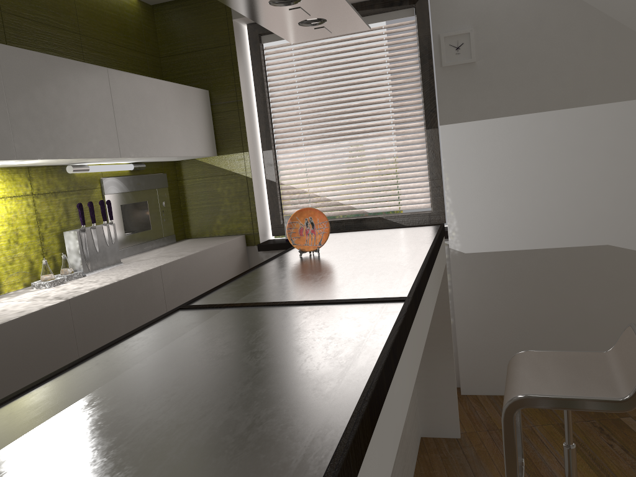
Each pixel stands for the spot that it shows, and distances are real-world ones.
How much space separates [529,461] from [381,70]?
1361 cm

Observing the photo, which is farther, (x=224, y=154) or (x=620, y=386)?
(x=224, y=154)

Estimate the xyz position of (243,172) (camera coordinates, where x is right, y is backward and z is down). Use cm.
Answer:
(-50, -368, -44)

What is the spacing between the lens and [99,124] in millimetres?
2554

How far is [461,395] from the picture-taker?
338 centimetres

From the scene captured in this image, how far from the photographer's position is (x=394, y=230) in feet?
8.96

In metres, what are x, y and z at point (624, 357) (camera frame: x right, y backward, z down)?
(0.97, -1.74, 0.38)

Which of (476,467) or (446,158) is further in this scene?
(446,158)

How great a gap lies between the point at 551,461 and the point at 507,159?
5.21 feet

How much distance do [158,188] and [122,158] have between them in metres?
0.85

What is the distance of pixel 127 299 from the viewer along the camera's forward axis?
2.46 meters

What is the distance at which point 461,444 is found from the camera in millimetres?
2824

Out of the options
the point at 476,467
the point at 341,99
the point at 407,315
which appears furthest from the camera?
the point at 341,99

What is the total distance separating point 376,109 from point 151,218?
160 cm

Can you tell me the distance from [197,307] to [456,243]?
2096 mm

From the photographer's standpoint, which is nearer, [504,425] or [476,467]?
[504,425]

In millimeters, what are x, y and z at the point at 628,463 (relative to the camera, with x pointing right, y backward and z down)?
(1412, -2502, 1023)

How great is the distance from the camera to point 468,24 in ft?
10.1

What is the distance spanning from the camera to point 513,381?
1.79 m

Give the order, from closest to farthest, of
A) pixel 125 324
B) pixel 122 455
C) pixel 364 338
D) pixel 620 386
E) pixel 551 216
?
pixel 122 455, pixel 364 338, pixel 620 386, pixel 125 324, pixel 551 216

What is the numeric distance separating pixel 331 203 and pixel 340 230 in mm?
196

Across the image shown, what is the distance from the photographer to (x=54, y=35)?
110 inches

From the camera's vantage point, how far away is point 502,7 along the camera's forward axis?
9.87 feet
